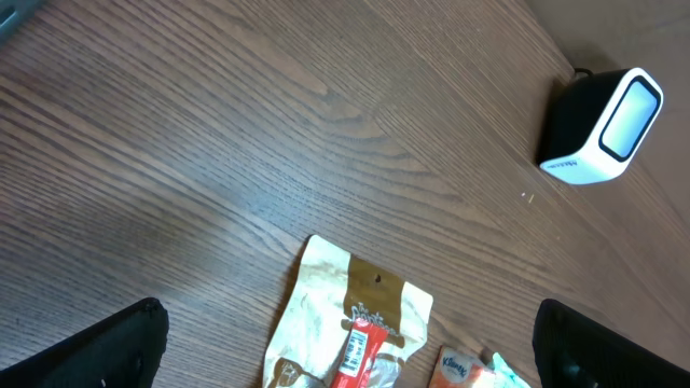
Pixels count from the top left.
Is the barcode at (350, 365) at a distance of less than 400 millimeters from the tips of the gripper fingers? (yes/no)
yes

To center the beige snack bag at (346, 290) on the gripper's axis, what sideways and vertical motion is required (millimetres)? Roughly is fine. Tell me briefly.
It's 1 millimeter right and 124 millimeters down.

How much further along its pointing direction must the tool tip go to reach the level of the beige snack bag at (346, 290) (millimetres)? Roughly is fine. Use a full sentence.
Along the tool axis, the beige snack bag at (346, 290) sits beyond the tool tip by 151 millimeters.

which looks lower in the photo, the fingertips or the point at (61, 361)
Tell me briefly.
The point at (61, 361) is lower in the photo.

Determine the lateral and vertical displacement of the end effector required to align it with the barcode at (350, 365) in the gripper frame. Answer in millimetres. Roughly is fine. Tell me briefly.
You'd move 4 millimeters right and 164 millimeters down.

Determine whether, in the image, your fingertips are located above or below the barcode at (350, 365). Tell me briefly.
In the image, the fingertips are above the barcode at (350, 365).

